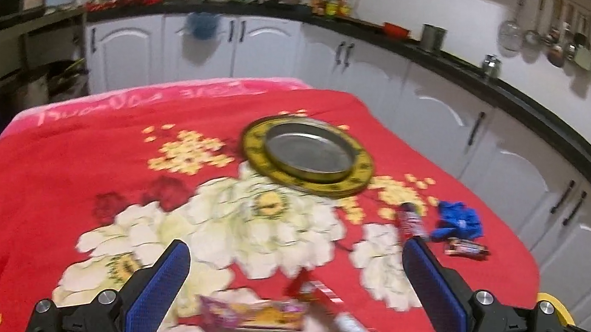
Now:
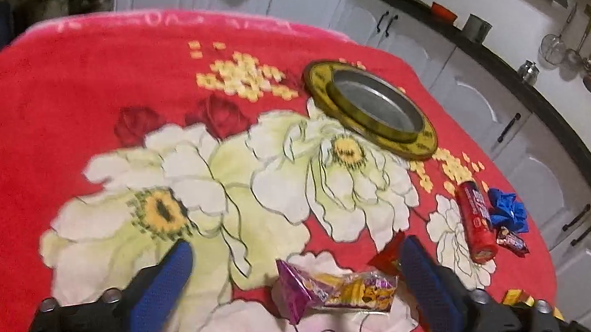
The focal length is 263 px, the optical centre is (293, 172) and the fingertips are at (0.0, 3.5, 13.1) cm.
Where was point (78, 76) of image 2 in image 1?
[60, 170]
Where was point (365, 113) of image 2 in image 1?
[292, 165]
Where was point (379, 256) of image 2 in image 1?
[291, 288]
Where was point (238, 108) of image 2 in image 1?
[180, 183]
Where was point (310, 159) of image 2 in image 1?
[234, 218]
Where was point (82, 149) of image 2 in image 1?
[72, 229]
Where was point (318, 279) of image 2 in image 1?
[233, 308]
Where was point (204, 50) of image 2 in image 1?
[156, 134]
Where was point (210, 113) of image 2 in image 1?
[160, 190]
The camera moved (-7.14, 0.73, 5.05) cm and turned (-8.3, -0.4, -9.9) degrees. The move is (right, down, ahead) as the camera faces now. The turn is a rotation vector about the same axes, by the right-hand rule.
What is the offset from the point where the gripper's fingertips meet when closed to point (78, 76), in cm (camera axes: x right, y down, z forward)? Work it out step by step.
Same point in image 1: (60, 170)
Lens distortion: too large to triangulate
Depth ≈ 18.3 cm
Right of the camera ≈ -21.6 cm
Down from the camera ≈ -9.6 cm
Offset = (right, down, depth) - fingertips = (-21.6, -9.6, 18.3) - (0.0, 3.5, 13.1) = (-21.6, -13.1, 5.2) cm
Between the fingers? no
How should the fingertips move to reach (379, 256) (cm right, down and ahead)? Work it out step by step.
Same point in image 1: (291, 288)
Lens distortion: too large to triangulate
Depth ≈ 16.5 cm
Right of the camera ≈ 5.9 cm
Down from the camera ≈ 5.7 cm
Offset = (right, down, depth) - fingertips = (5.9, 5.7, 16.5) - (0.0, 3.5, 13.1) = (5.9, 2.2, 3.4) cm
Between the fingers? no
